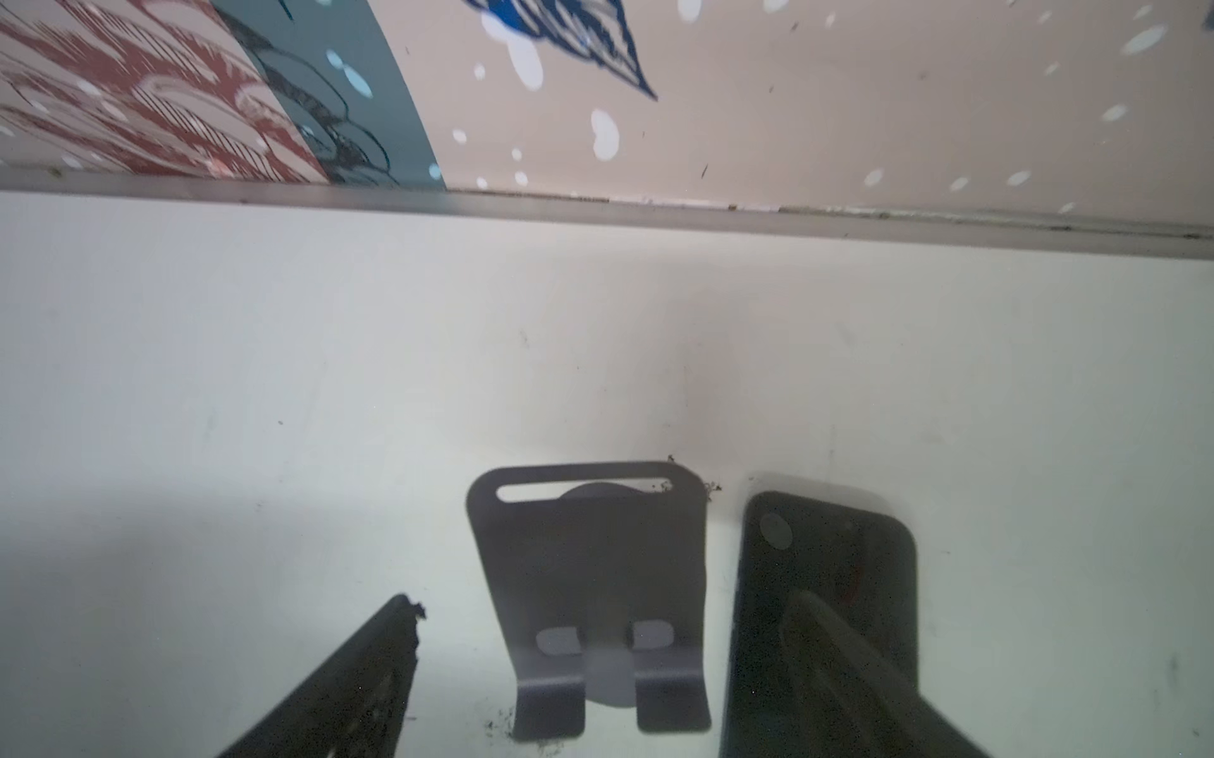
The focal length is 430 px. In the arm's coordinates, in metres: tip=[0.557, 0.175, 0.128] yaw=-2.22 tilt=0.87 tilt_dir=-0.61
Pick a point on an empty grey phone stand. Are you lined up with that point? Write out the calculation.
Empty grey phone stand: at (592, 577)
Going straight down, the gripper lands at: (605, 606)
Offset right in the picture ≈ -0.003 m
Offset up in the picture ≈ 0.008 m
Picture right, in the arm's axes = (cos(yaw), sin(yaw)) = (cos(-2.22), sin(-2.22)) = (-0.605, -0.797)
Picture up, in the arm's axes = (-sin(yaw), cos(yaw)) = (0.797, -0.605)
Move = offset right · picture right + offset up · picture up = -0.003 · (-0.605, -0.797) + 0.008 · (0.797, -0.605) = (0.008, -0.002) m
Target = tip + move = (0.557, 0.175) + (0.008, -0.002) = (0.565, 0.173) m
Distance to move = √(0.008² + (-0.002)²) = 0.008 m
Lined up (within 0.02 m)? 0.008 < 0.02, so yes
